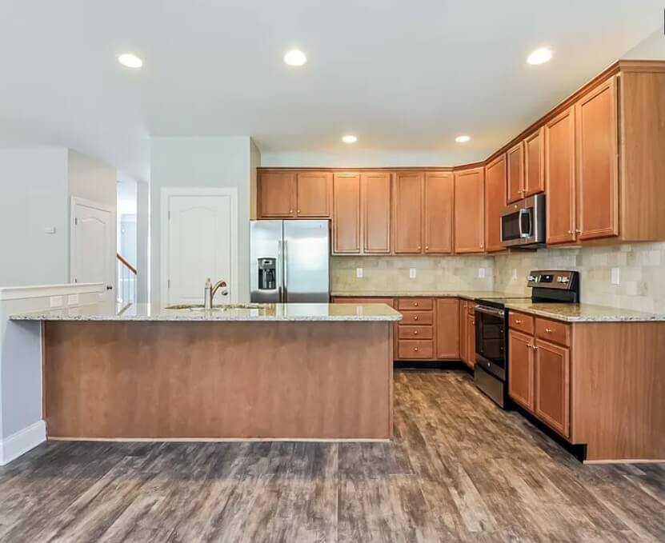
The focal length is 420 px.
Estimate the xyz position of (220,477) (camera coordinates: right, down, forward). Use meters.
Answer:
(-0.62, 1.14, 2.34)

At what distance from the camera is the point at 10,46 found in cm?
272

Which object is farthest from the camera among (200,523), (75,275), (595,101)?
(75,275)

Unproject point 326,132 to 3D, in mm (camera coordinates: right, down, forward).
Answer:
(-58, -1446, 4379)

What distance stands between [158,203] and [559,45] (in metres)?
3.87

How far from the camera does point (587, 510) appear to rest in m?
2.03

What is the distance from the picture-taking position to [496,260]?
5.25 meters

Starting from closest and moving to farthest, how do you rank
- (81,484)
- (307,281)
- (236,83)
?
(81,484) < (236,83) < (307,281)

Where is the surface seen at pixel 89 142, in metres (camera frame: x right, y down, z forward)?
(-2.78, -1.47, 4.82)

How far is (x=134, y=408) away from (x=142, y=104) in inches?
98.7

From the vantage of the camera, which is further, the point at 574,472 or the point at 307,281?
the point at 307,281

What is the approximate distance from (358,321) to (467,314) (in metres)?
2.19

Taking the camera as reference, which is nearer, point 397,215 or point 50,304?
point 50,304

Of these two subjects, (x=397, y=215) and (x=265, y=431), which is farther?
(x=397, y=215)

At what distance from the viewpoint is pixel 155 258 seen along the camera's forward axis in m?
4.56

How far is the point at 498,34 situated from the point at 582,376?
2.13 m

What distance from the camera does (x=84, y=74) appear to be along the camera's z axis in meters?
3.11

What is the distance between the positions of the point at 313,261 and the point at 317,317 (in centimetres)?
210

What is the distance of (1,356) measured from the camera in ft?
8.34

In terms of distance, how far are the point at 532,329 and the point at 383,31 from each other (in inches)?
87.7

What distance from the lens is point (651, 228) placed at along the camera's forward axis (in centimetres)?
249

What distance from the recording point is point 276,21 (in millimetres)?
2439

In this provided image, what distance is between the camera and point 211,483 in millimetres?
2273
